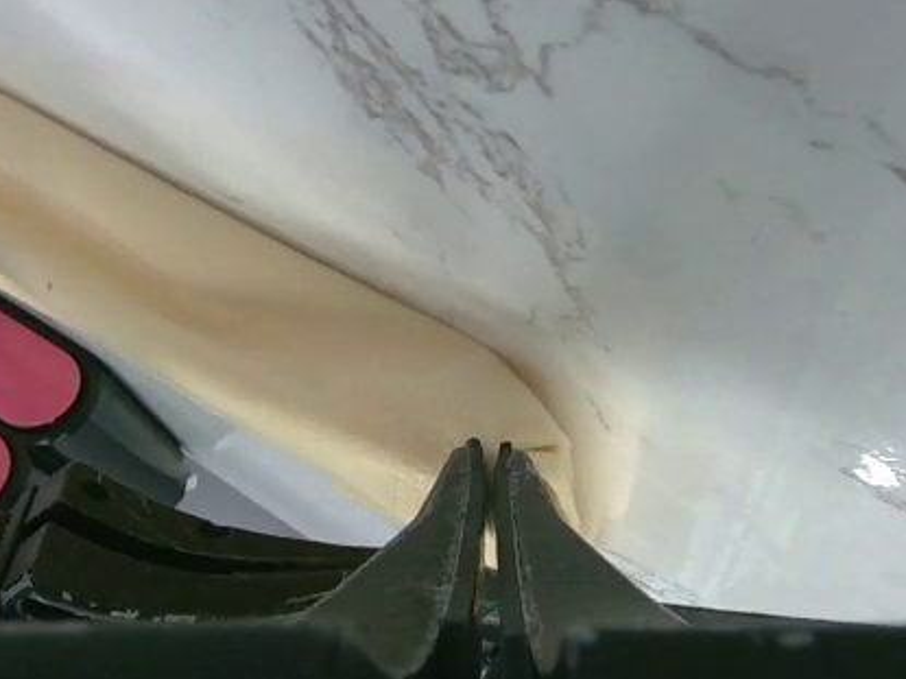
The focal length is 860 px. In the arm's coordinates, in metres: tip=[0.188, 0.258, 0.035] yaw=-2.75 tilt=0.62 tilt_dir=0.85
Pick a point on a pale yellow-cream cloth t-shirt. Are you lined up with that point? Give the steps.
Pale yellow-cream cloth t-shirt: at (328, 367)
Spot straight below the gripper: (565, 355)
Gap right in the image ~ -0.043 m
Gap up in the image ~ -0.019 m
Image right, in the arm's axes = (cos(yaw), sin(yaw)) = (cos(-2.75), sin(-2.75)) = (-0.924, -0.382)
Image up, in the arm's axes = (-sin(yaw), cos(yaw)) = (0.382, -0.924)
Move = gap right * image right + gap up * image up = -0.043 * (-0.924, -0.382) + (-0.019) * (0.382, -0.924) = (0.032, 0.034) m
New position = tip + move = (0.188, 0.258) + (0.032, 0.034) = (0.220, 0.292) m
Length of the move = sqrt(0.032**2 + 0.034**2) = 0.047 m
Lined up (within 0.02 m)? 0.047 >= 0.02, so no
